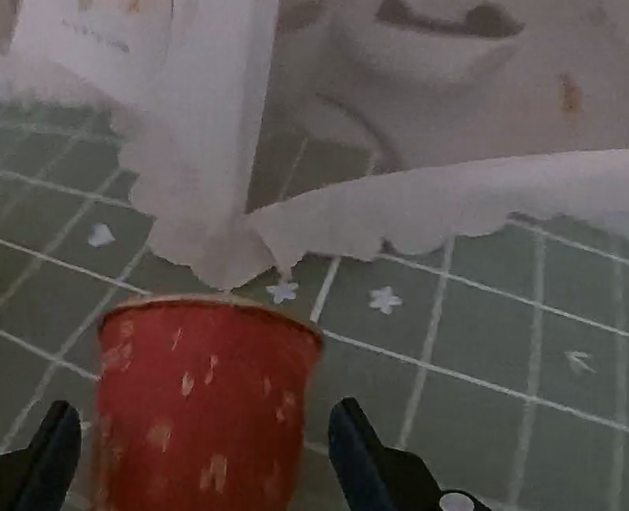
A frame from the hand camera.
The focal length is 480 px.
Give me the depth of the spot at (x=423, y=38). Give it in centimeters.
27.9 cm
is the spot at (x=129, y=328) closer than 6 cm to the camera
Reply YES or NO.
NO
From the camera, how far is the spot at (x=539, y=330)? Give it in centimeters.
20.2 cm
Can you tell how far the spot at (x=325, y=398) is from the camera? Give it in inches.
7.0 in
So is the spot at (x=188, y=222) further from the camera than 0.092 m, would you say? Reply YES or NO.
YES
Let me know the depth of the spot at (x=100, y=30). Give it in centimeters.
27.7 cm
